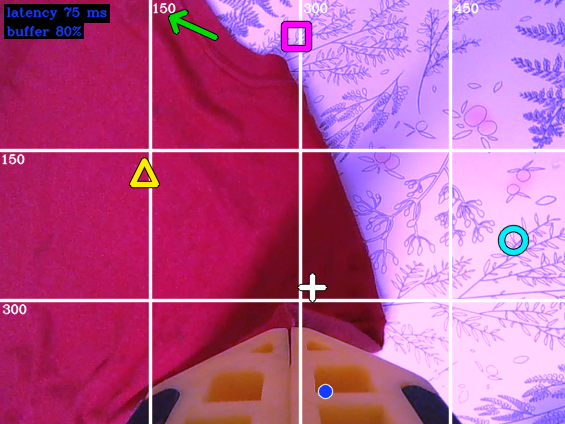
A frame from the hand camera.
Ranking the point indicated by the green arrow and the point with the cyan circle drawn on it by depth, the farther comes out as the point indicated by the green arrow.
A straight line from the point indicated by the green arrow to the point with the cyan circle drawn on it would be 30.9 centimeters long.
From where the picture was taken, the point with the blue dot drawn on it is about 7.3 centimeters away.
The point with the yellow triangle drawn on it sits 32.1 centimeters from the camera.
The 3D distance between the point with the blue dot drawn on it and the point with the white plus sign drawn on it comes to 17.8 centimeters.
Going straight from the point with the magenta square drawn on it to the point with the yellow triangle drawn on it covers 17.4 centimeters.
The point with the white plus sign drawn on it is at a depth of 24.9 centimeters.
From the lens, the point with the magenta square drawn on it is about 26.0 centimeters away.
